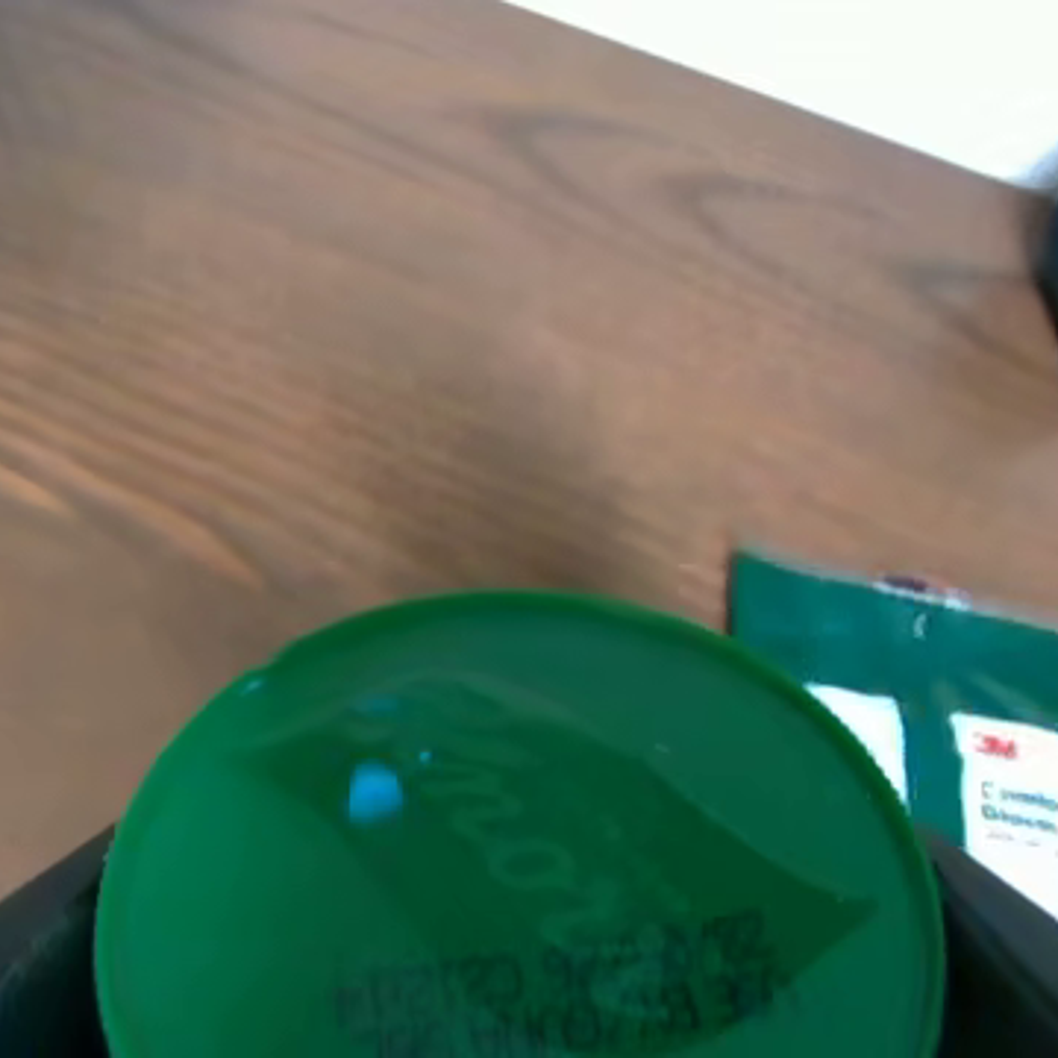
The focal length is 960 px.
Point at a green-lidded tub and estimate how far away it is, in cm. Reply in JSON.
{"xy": [521, 792], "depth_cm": 7.6}
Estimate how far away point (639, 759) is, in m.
0.079
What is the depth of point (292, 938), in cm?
6.7
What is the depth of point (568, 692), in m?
0.085
